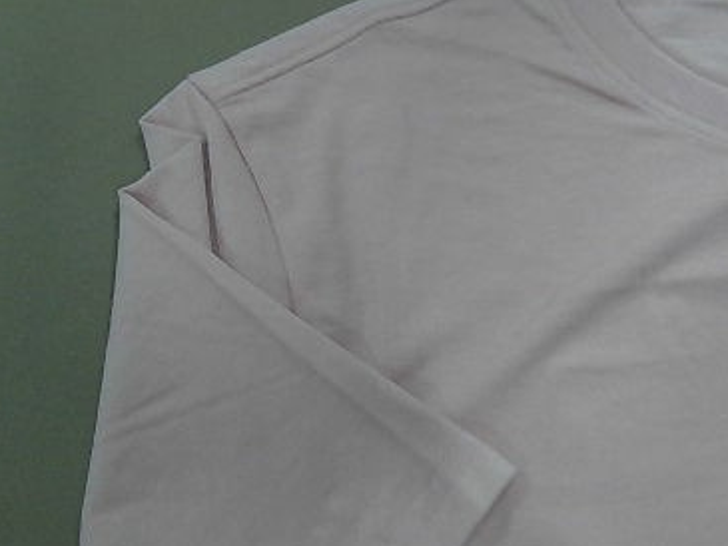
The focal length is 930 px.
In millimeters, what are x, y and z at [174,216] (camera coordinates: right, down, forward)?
(-60, -18, 299)

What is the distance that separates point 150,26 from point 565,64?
14.4cm

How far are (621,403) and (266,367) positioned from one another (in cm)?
10.5

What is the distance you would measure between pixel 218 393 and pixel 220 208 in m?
0.059

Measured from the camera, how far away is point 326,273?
11.40 inches

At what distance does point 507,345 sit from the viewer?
0.914 feet

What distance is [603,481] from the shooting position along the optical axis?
0.265 metres

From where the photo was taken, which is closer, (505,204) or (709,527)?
(709,527)

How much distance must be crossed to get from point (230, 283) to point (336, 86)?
7.6cm

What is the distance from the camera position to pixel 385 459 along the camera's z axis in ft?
0.890

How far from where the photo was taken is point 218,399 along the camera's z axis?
28.0 cm

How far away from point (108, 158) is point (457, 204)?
4.52 inches

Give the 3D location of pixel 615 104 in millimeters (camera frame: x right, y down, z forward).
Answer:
(84, -56, 301)

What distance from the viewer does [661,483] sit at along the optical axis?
0.263 metres

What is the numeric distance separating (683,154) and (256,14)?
153 mm

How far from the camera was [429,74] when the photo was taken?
1.014ft

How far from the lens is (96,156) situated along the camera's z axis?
308mm

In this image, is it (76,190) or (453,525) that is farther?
(76,190)

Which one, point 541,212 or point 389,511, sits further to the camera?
point 541,212

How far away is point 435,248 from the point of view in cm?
29.0

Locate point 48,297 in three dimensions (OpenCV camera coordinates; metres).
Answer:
(-0.096, 0.007, 0.294)
